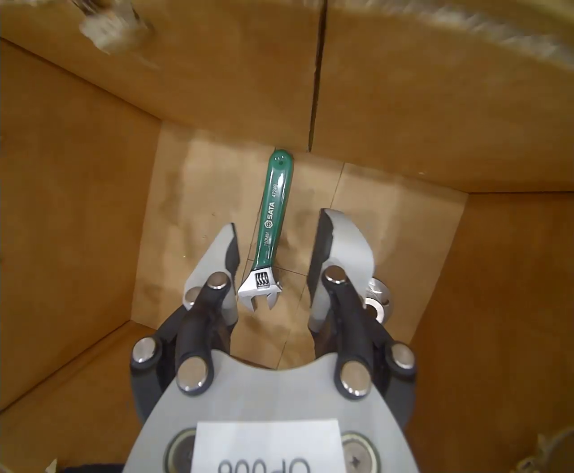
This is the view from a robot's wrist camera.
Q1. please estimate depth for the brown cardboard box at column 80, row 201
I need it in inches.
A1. 6.2 inches.

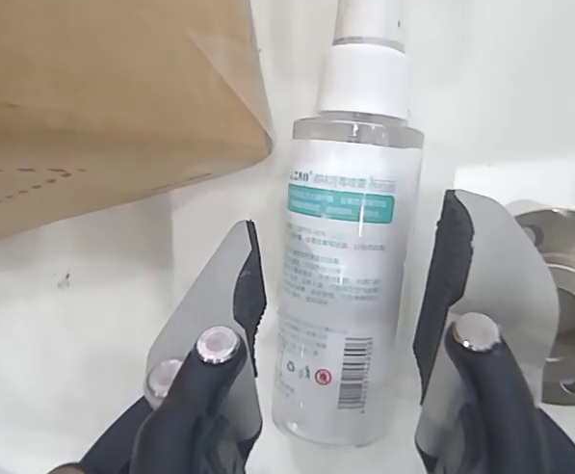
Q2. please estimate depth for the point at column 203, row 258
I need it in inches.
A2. 8.1 inches.

